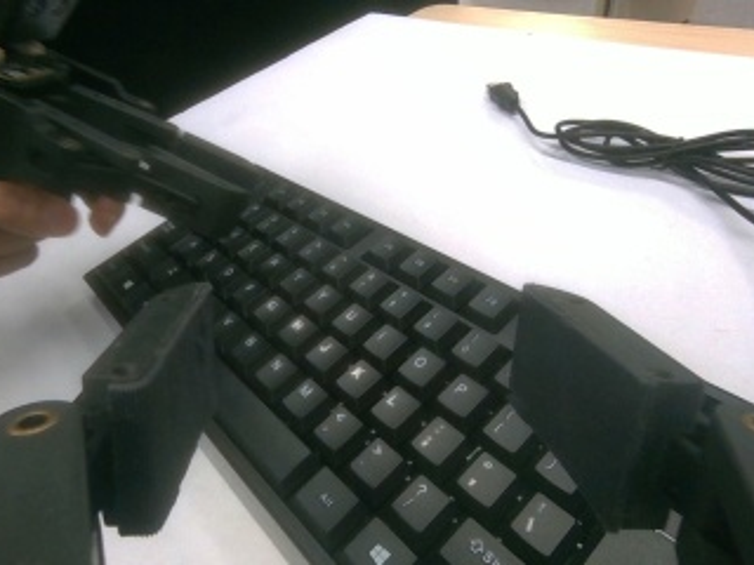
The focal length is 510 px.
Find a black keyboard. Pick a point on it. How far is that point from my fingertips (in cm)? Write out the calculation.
Where the fingertips would meet: at (357, 322), depth ~ 11.2 cm
Black keyboard: at (375, 441), depth ~ 16.9 cm
Forward = object depth - fingertip depth = 16.9 - 11.2 = 5.7 cm
Right of the fingertips ~ 1.1 cm
Down from the fingertips ~ 4.4 cm
Straight-line distance = sqrt(forward**2 + right**2 + down**2) = sqrt(5.7**2 + 1.1**2 + 4.4**2) = 7.3 cm
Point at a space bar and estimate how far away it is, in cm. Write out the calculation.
Location: (281, 457)
Opposite edges: (240, 449), (275, 417)
Span in pixels = sqrt((275 - 240)**2 + (449 - 417)**2) = 47 px
Real span ~ 1.7 cm
Depth = focal length * real span / span in pixels = 510 * 1.7 / 47 = 18.4 cm
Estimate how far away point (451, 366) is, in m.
0.186
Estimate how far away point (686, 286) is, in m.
0.213
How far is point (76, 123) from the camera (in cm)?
18.6
